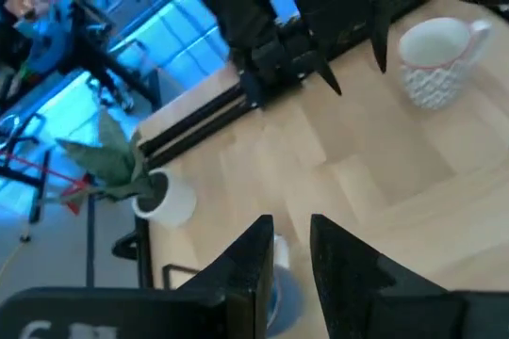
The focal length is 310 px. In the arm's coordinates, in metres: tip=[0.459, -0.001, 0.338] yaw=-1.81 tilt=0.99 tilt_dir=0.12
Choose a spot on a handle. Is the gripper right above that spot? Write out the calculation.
Handle: pixel (480, 24)
Where the gripper would land: (405, 320)
Offset right in the picture ≈ 0.171 m
Offset up in the picture ≈ 0.308 m
Picture right, in the arm's axes = (cos(yaw), sin(yaw)) = (cos(-1.81), sin(-1.81)) = (-0.237, -0.972)
Picture up, in the arm's axes = (-sin(yaw), cos(yaw)) = (0.972, -0.237)
Move = offset right · picture right + offset up · picture up = 0.171 · (-0.237, -0.972) + 0.308 · (0.972, -0.237) = (0.259, -0.239) m
Target = tip + move = (0.459, -0.001) + (0.259, -0.239) = (0.718, -0.240) m
Distance to move = √(0.259² + (-0.239)²) = 0.352 m
Lined up (within 0.02 m)? 0.352 ≥ 0.02, so no
